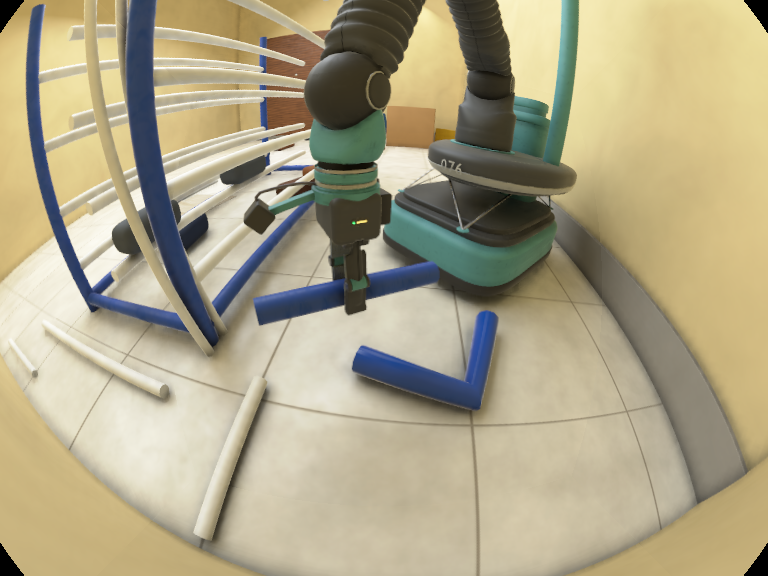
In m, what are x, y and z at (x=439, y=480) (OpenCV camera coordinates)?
(0.078, 0.269, 0.318)

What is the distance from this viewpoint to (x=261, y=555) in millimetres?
208

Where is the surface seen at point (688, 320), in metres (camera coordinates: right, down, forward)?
(0.680, 0.073, 0.346)

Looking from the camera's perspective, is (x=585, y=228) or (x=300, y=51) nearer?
(x=585, y=228)

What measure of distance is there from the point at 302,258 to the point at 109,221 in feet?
5.050

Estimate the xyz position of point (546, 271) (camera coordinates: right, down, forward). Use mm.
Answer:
(522, -53, 787)

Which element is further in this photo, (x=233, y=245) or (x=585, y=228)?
(x=585, y=228)

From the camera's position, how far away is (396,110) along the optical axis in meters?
2.454

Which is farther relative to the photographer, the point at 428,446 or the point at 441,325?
the point at 441,325

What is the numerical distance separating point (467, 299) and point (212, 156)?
3.330 metres

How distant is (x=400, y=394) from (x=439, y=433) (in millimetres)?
94

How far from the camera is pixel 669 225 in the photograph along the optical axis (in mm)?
411

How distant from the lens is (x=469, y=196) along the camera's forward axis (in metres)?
0.745

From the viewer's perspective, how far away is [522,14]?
38.75 inches

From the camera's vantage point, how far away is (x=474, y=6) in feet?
0.939

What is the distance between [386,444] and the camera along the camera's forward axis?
364mm

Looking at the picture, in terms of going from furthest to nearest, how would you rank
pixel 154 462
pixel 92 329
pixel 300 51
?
pixel 300 51 > pixel 92 329 > pixel 154 462

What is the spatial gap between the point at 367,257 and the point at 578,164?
0.892 m

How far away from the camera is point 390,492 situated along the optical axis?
0.304 metres

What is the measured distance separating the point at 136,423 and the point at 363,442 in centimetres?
41.4

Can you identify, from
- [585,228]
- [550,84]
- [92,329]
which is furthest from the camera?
[550,84]

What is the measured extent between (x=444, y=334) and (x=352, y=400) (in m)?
0.236

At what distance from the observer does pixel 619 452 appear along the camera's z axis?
30.9 centimetres
